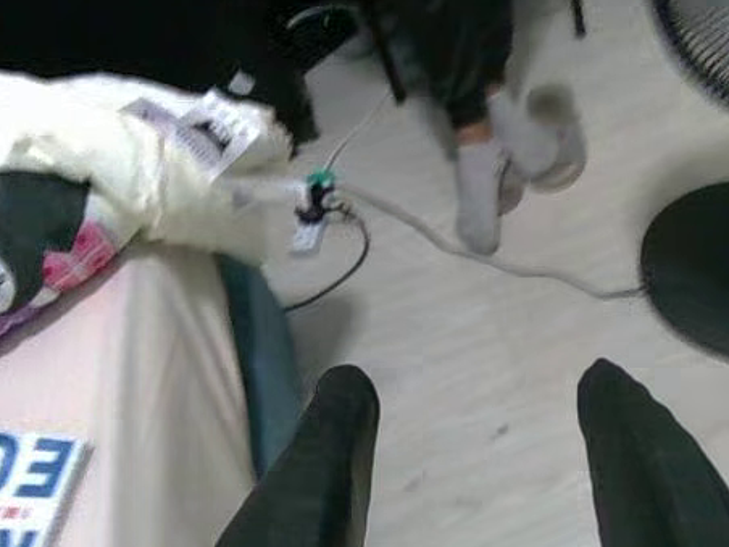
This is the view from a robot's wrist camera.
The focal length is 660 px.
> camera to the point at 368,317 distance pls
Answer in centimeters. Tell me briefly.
The distance between the lens and the point at 368,317 is 104.6 cm.
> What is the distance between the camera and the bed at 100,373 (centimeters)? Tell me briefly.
Looking through the camera, the bed at 100,373 is about 51.8 cm away.
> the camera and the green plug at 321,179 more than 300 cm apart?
no
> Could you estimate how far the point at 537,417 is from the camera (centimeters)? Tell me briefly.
The camera sees the point at 537,417 at a depth of 84.8 cm.
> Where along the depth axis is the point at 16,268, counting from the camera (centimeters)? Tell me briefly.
The point at 16,268 has a depth from the camera of 52.4 cm.
